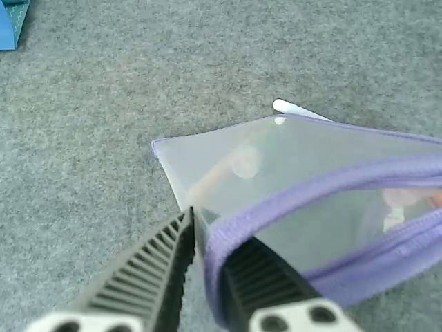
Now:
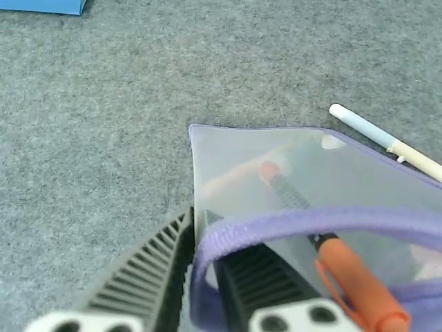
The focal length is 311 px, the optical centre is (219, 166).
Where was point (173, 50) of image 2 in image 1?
[115, 71]
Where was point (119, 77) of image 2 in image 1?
[64, 105]
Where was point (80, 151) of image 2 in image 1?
[34, 185]
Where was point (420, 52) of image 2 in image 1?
[350, 38]
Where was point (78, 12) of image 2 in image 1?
[13, 47]
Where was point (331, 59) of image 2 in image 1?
[269, 57]
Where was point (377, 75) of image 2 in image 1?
[313, 65]
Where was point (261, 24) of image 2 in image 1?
[197, 33]
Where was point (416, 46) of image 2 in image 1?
[346, 33]
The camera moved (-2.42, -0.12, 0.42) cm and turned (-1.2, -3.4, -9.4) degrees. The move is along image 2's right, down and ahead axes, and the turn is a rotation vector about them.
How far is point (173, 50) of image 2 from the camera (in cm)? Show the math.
Same point in image 1: (115, 71)
Lens distortion: small
Corrected for the turn = (115, 71) rotated by (1.2, 3.4, 9.4) degrees = (152, 51)
Shift in x = 152 - 173 = -21 px
Pixels from centre = 152 - 219 = -67 px
Depth = (focal length * move right - pixels from centre * move ahead) / shift = (311 * (-2.42) - (-67) * 0.42) / (-21) = (-752.62 - (-28.14)) / (-21) = -724.48 / (-21) = 34.5 cm
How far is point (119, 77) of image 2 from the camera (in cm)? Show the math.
Same point in image 1: (64, 105)
Lens distortion: small
Corrected for the turn = (64, 105) rotated by (1.2, 3.4, 9.4) degrees = (98, 77)
Shift in x = 98 - 119 = -21 px
Pixels from centre = 98 - 219 = -121 px
Depth = (focal length * move right - pixels from centre * move ahead) / shift = (311 * (-2.42) - (-121) * 0.42) / (-21) = (-752.62 - (-50.82)) / (-21) = -701.8 / (-21) = 33.4 cm
